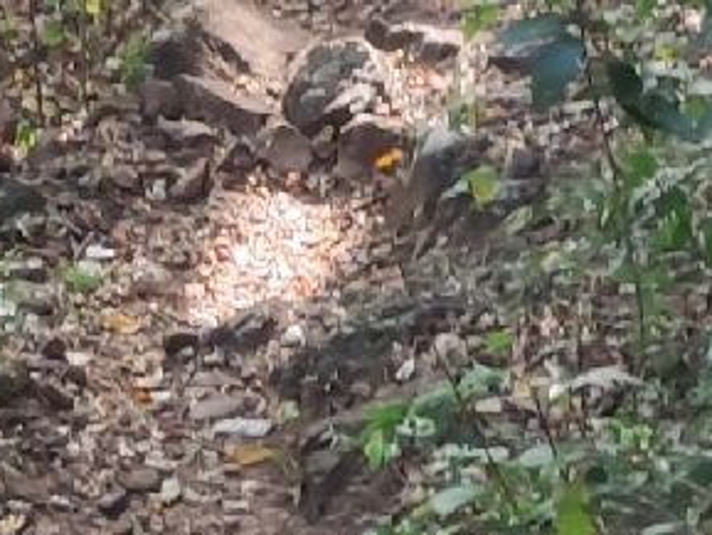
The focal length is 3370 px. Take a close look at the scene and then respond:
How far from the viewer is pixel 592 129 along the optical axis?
6192mm

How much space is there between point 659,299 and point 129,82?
2.28 m

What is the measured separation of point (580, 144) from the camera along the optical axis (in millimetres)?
6391

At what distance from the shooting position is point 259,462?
19.1 ft

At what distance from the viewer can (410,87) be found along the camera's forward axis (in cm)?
715

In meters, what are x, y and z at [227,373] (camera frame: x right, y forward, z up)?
(-0.24, 6.17, -0.19)

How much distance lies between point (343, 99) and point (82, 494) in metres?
1.58

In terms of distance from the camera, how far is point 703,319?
529 cm

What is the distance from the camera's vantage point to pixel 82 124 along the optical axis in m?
7.21

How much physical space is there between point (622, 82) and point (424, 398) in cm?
63

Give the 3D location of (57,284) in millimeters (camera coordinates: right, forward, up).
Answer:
(-575, 6469, -33)

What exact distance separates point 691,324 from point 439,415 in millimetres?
623

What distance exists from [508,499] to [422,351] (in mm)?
1554

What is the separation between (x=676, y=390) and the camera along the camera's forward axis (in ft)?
16.7

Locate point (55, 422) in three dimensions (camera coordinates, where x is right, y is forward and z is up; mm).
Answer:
(-536, 5979, -276)

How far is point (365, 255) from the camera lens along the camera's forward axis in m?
6.55

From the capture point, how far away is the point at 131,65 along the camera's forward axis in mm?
7338
